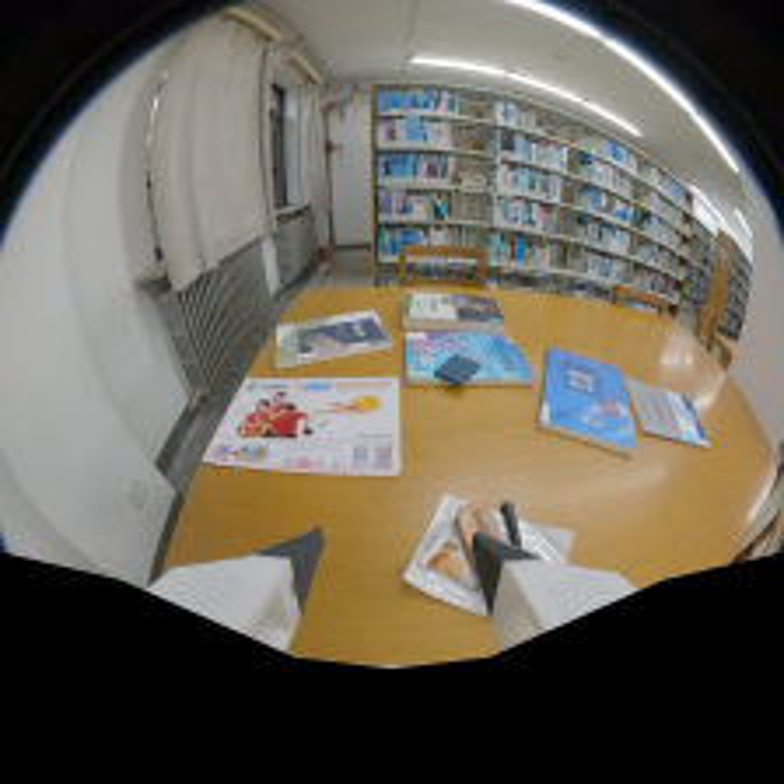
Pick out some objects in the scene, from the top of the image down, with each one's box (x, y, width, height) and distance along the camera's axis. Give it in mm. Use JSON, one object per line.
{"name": "metal radiator", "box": [136, 206, 182, 200], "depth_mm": 1550}
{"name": "wooden chair", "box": [399, 245, 87, 42], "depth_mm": 1204}
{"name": "blue book", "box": [406, 332, 130, 53], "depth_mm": 608}
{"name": "blue book", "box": [539, 346, 98, 109], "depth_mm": 512}
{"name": "dark blue square object", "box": [434, 354, 46, 31], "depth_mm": 564}
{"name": "white poster with people", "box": [203, 378, 196, 98], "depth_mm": 483}
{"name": "packaged bread", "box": [455, 504, 53, 66], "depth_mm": 326}

